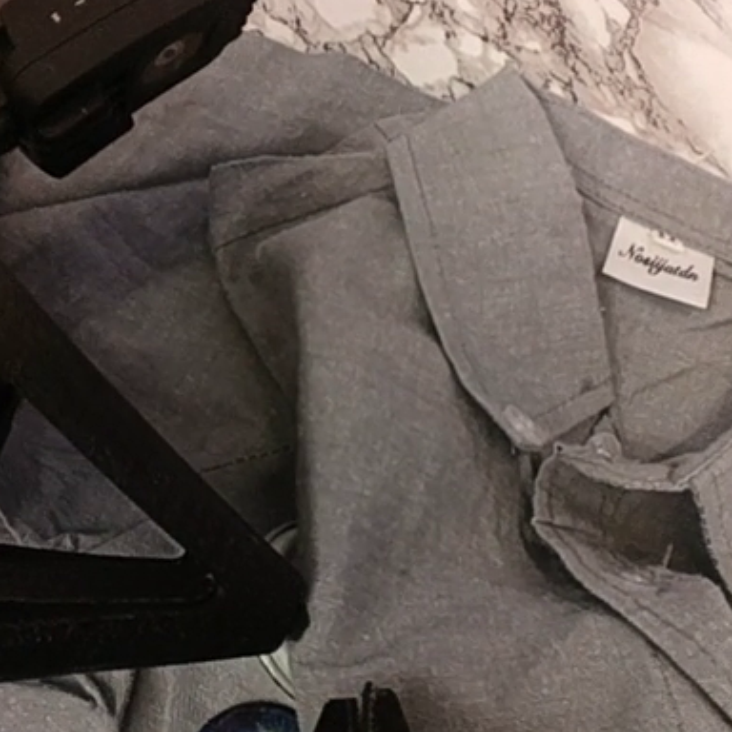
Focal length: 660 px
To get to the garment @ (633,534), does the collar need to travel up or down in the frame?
down
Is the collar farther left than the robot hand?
nope
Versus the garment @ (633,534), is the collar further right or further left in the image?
left
